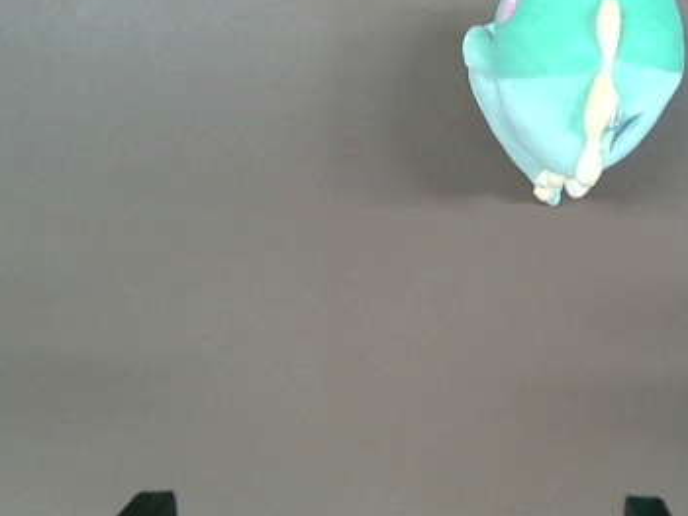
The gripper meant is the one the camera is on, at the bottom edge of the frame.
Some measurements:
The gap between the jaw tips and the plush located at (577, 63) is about 27 cm.
